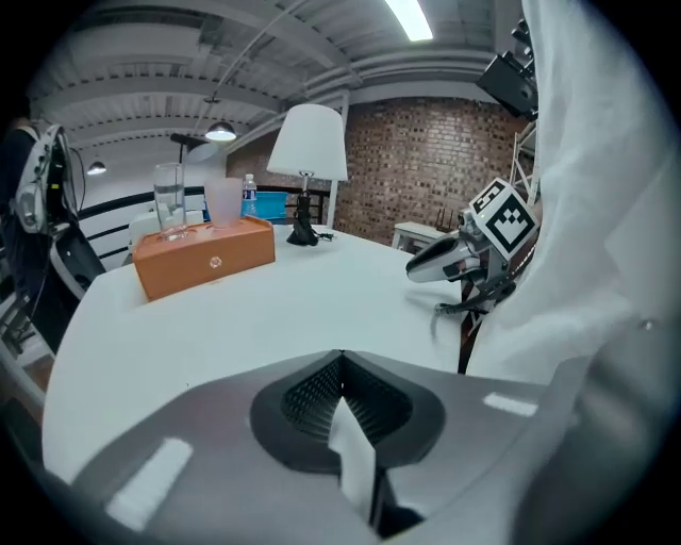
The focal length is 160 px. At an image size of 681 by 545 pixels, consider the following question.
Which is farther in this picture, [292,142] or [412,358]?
[292,142]

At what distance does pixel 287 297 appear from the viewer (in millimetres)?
223

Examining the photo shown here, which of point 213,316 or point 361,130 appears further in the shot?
point 361,130

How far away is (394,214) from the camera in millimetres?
1956

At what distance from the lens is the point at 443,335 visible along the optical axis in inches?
7.31

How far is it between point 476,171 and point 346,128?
1.864 m

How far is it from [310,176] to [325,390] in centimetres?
47.4

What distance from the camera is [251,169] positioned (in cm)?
354.9

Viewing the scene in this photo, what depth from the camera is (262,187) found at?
1.500m

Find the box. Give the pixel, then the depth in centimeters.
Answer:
(203, 257), 20.6 centimeters

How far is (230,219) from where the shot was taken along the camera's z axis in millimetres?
270

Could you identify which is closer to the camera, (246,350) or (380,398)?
(380,398)

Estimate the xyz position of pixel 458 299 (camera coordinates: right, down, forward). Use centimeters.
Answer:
(23.3, 5.4, 27.6)

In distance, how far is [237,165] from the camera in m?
3.936

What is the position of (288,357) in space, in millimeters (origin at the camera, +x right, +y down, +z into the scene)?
(-50, 81, 140)

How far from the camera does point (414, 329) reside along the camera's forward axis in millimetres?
194

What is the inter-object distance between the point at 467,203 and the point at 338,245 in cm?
180.5

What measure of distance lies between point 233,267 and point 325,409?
266 millimetres
